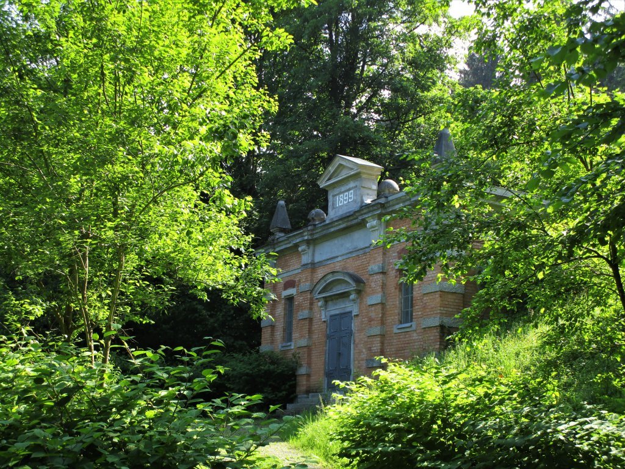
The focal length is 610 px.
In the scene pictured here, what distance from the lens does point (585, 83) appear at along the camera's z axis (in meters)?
3.61

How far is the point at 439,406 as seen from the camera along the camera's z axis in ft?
20.8

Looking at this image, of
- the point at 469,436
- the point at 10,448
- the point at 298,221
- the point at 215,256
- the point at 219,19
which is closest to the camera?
the point at 10,448

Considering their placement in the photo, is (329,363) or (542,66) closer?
(542,66)

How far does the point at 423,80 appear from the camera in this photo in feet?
89.4

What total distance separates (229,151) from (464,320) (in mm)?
3525

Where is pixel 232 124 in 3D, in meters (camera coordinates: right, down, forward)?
(-0.99, -1.37, 7.66)

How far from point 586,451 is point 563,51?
3.26 metres

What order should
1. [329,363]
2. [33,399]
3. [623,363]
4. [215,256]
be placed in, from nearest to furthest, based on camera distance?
[33,399] → [623,363] → [215,256] → [329,363]

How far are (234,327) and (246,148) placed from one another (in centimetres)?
1739

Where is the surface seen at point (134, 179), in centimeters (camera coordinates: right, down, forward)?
(-226, -70, 782)

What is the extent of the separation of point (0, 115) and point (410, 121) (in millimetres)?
22093

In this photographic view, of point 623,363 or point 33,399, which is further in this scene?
point 623,363

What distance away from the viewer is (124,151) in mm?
7395

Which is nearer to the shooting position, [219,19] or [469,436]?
[469,436]

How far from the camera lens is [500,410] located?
592cm

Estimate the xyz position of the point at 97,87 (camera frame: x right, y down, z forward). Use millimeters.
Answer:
(-2867, -1970, 8211)

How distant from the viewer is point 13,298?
409 inches

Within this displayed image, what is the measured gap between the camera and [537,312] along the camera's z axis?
7902 millimetres

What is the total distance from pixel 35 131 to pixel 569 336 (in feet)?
24.0

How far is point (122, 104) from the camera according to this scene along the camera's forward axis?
26.5 feet

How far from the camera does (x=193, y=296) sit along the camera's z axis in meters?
24.6

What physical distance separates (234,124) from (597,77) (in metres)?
4.93
